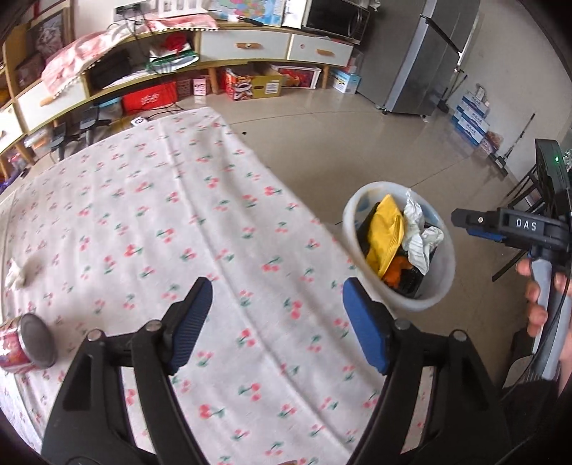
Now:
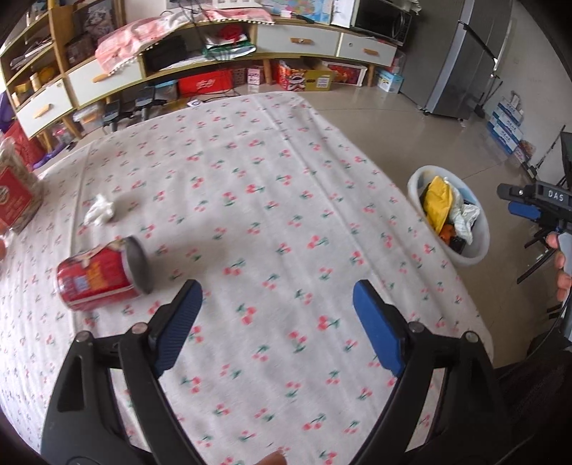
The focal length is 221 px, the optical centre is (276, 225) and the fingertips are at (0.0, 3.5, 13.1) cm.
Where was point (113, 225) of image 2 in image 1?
[26, 289]
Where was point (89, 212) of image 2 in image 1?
[8, 276]
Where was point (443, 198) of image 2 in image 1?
[391, 232]
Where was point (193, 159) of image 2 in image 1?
[84, 214]
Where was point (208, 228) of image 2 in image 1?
[91, 300]
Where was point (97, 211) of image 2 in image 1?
[12, 276]
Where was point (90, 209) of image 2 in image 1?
[9, 273]
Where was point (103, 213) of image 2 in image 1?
[16, 279]
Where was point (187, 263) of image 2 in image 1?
[76, 337]
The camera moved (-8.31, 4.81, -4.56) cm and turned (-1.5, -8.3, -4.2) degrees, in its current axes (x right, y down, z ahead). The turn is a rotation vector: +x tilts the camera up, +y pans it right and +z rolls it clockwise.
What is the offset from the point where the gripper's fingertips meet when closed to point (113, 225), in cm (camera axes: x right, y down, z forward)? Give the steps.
Same point in image 1: (26, 289)
Lens distortion: too large to triangulate
Depth ≈ 19.5 cm
Right of the camera ≈ -18.1 cm
Down from the camera ≈ 0.1 cm
From the fingertips = (right, down, depth) - fingertips = (-18.1, 0.1, 19.5) - (0.0, 3.5, 13.1) = (-18.1, -3.4, 6.4) cm
Would closing now pinch that exact spot? no
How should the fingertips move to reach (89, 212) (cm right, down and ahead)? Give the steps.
Same point in image 1: (8, 276)
Lens distortion: too large to triangulate
Depth ≈ 18.1 cm
Right of the camera ≈ -21.0 cm
Down from the camera ≈ -1.4 cm
From the fingertips = (right, down, depth) - fingertips = (-21.0, -1.4, 18.1) - (0.0, 3.5, 13.1) = (-21.0, -4.9, 5.0) cm
Would closing now pinch that exact spot? no
